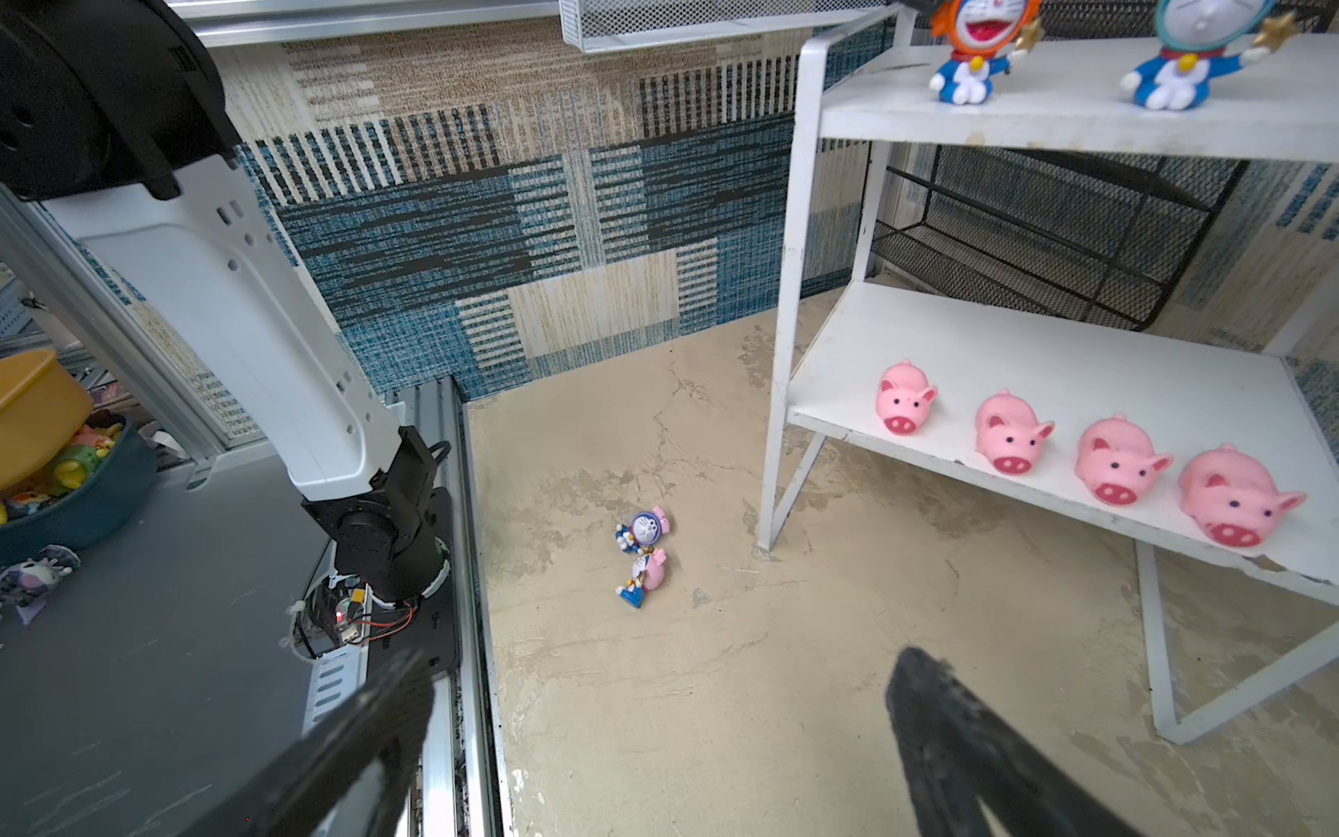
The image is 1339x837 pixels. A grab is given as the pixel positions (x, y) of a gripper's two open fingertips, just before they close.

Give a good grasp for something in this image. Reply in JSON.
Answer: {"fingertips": [[629, 567], [660, 601]]}

